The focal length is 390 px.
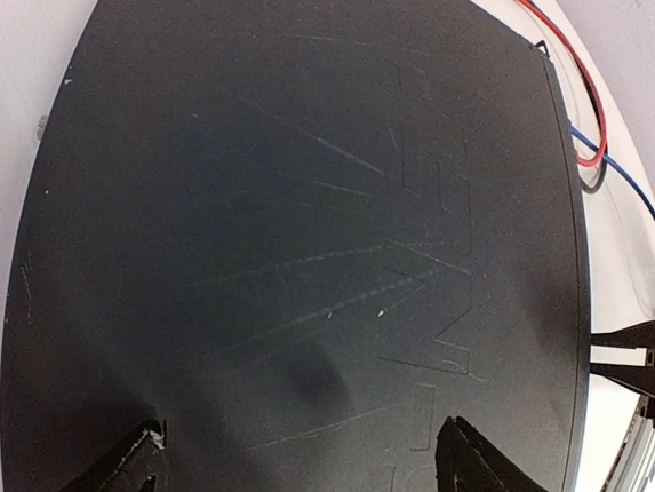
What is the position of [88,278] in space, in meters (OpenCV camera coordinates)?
(-0.062, 0.009, 0.088)

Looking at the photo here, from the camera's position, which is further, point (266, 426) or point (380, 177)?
point (380, 177)

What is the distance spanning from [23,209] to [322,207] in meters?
0.093

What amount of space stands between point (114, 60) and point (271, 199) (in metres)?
0.071

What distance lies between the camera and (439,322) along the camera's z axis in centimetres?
14.8

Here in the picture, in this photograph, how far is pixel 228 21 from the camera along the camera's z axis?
124 mm

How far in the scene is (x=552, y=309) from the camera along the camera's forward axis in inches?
7.51

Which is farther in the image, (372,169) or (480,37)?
(480,37)

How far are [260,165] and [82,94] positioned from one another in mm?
62

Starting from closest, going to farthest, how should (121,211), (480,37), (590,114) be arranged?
1. (121,211)
2. (480,37)
3. (590,114)

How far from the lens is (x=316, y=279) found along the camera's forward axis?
0.123 meters

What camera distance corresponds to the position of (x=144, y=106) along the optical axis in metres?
0.105

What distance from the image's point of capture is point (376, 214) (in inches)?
5.48

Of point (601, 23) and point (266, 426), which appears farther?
point (601, 23)

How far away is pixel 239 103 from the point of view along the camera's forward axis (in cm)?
12.1

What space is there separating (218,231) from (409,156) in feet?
0.276

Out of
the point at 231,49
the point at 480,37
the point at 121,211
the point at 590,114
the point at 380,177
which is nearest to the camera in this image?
the point at 121,211

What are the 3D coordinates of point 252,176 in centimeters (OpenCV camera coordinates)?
(-2.3, -2.2, 11.9)

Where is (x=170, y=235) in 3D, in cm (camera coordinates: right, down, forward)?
(-4.4, -0.3, 10.3)

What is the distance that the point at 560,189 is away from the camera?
215 mm

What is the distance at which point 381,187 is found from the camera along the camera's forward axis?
0.468 feet

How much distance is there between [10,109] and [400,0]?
0.193 meters

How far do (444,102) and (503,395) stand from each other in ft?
0.461
